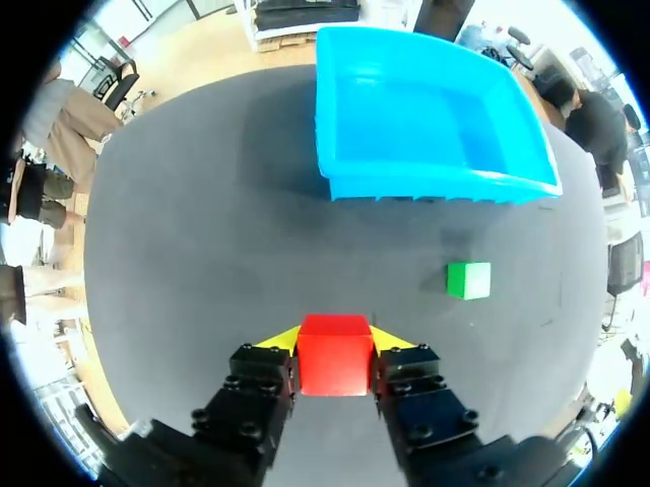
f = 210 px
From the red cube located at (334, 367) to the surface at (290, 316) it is 0.089 metres.
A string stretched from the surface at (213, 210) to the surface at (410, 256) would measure 0.183 metres.
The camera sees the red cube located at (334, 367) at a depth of 0.088 metres.
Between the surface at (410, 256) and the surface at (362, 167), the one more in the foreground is the surface at (362, 167).
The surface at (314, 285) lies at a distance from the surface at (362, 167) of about 0.103 metres.
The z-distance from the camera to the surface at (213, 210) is 0.176 metres.
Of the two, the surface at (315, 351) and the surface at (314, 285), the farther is the surface at (314, 285).
